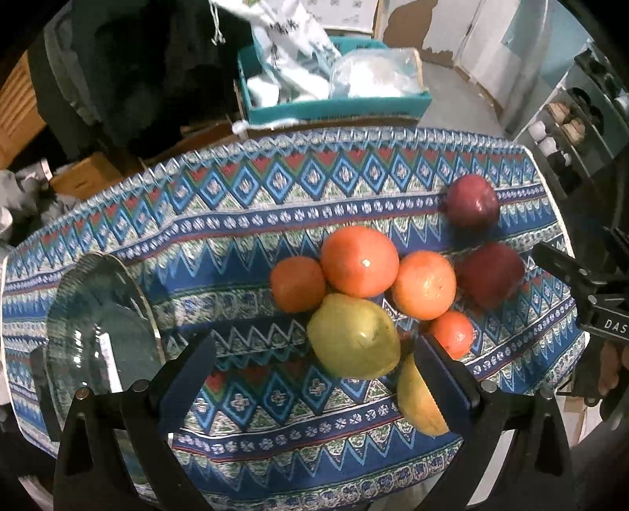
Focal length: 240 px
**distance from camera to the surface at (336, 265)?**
18.4 cm

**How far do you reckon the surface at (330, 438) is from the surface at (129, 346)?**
22.8 cm

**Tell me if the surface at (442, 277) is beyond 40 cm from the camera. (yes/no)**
no

